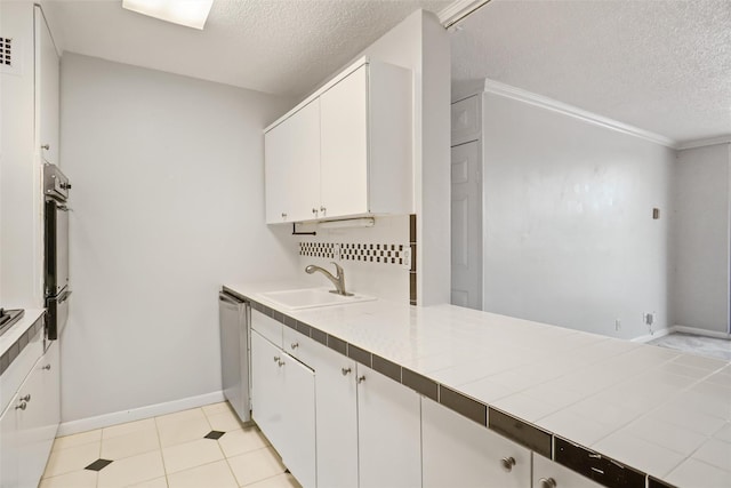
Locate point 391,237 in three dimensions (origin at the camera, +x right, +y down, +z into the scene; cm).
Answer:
(15, -4, 225)

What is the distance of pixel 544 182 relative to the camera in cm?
338

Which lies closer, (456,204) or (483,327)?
(483,327)

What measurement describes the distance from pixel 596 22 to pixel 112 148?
315cm

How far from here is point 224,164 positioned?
3.03 meters

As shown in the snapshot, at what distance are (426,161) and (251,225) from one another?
1708 mm

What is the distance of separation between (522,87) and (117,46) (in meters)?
2.93

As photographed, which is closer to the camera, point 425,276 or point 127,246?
point 425,276

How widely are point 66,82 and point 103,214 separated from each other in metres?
0.87

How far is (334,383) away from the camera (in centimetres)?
150

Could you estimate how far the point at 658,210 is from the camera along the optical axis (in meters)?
3.86

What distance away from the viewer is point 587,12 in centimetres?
206

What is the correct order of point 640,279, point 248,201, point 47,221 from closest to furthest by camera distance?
point 47,221 < point 248,201 < point 640,279

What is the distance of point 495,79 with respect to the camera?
2.93 meters

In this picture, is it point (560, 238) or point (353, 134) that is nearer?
point (353, 134)

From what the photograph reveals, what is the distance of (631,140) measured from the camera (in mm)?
3930

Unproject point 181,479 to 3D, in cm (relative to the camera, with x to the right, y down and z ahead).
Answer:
(-96, 123, 199)

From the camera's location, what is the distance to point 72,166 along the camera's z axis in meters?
2.52

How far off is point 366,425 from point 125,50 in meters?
2.71

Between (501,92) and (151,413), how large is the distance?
3.59 meters

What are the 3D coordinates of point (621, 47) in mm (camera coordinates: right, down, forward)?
(1630, -1249, 2422)

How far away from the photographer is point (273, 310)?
199 centimetres

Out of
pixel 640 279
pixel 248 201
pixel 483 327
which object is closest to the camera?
pixel 483 327
